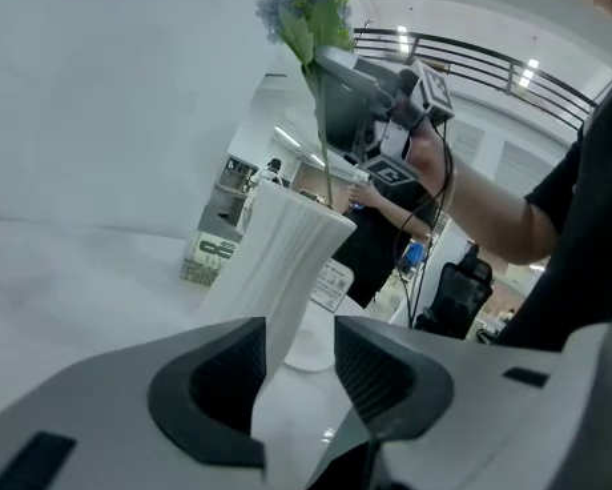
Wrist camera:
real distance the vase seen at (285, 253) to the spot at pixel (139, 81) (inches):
17.1
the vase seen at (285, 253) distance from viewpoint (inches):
4.9
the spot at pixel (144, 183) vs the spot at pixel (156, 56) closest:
spot at pixel (156, 56)
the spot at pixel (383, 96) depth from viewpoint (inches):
7.1
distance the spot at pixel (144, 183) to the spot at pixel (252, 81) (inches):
14.8
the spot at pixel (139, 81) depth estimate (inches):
8.8
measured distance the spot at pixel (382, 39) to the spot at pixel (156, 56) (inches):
142.6
